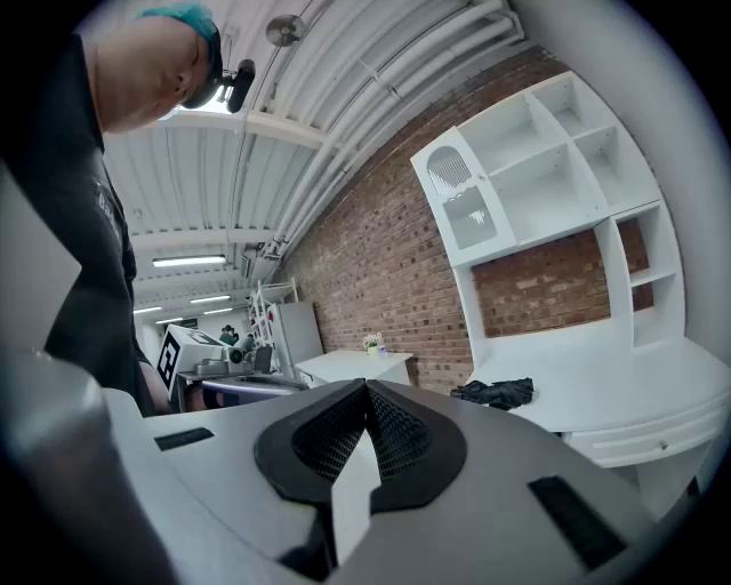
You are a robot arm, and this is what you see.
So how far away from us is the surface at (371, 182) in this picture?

1.45 metres

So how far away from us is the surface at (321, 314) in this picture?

2.35 metres

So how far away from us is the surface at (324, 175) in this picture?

1.51 metres

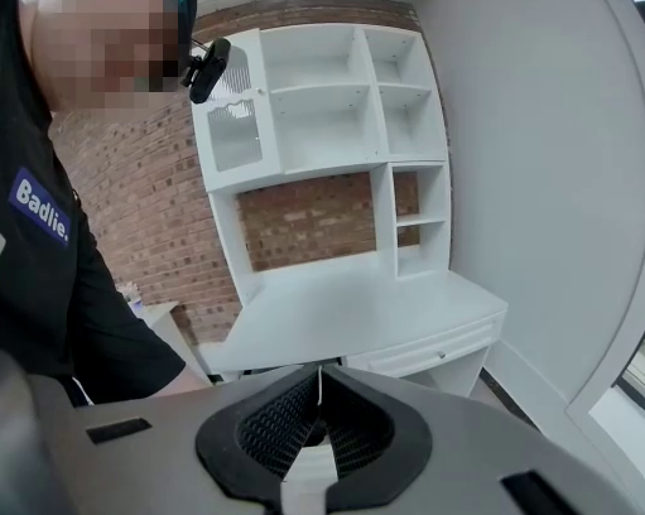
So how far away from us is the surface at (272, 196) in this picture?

0.96 metres

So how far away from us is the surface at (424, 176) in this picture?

0.85 metres

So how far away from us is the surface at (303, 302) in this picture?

0.76 metres

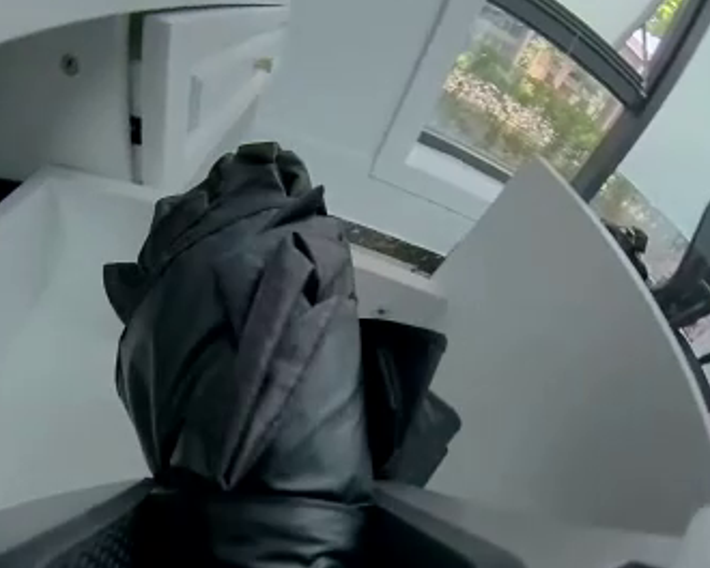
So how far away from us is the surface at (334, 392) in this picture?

0.09 metres

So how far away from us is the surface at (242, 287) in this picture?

0.09 metres

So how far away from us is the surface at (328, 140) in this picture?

1.07 metres

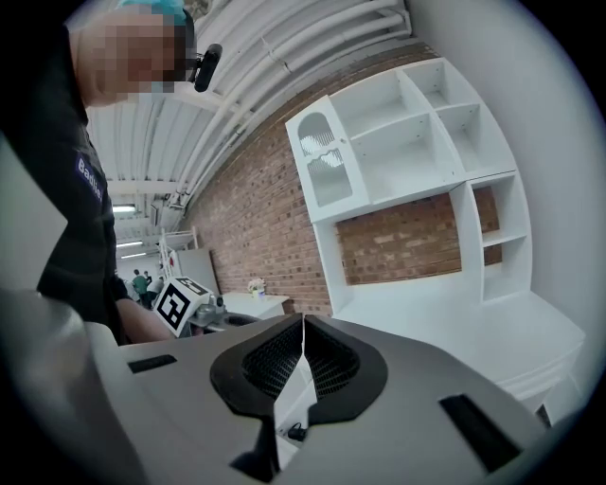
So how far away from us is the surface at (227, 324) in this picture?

0.19 metres

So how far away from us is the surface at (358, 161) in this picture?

0.56 metres

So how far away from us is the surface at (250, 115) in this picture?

1.17 metres

